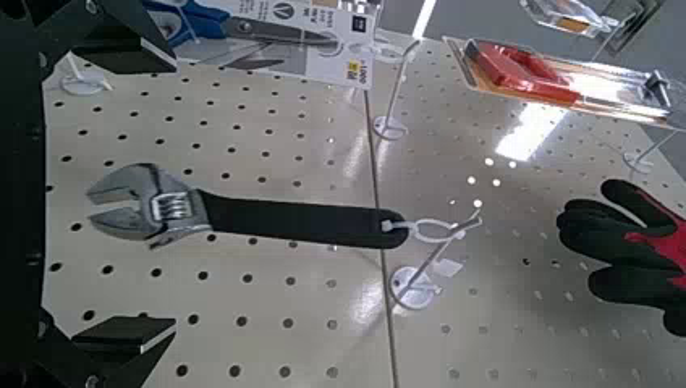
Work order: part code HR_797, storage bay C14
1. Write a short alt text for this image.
Hand tools and a work glove displayed on a pegboard, seen from a gripper's camera.
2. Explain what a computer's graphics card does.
A graphics card processes and renders the images shown on a computer's display.
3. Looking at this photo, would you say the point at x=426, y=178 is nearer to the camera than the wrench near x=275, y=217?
nope
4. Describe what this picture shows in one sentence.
An adjustable wrench with a black grip hangs from a hook on a pale pegboard, with packaged tools above it and a black and red glove to the right.
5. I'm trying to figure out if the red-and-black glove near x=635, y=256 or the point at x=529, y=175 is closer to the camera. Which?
red-and-black glove near x=635, y=256
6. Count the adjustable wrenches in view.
There is one adjustable wrench.
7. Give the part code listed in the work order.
The part code is HR_797.
